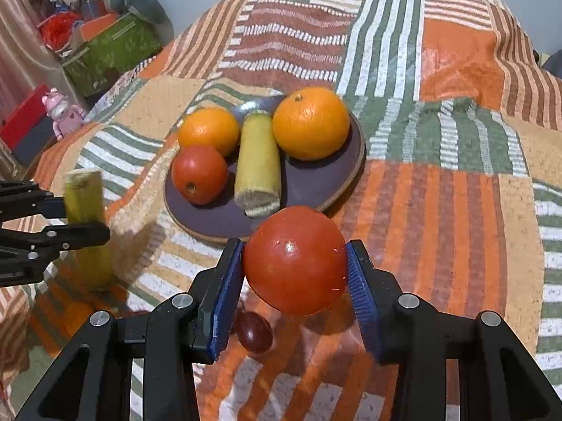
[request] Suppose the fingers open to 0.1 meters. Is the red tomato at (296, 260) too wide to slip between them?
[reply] Nope
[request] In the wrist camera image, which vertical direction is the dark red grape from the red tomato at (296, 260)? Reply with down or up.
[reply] Down
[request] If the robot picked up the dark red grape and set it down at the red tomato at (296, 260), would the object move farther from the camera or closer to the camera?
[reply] Closer
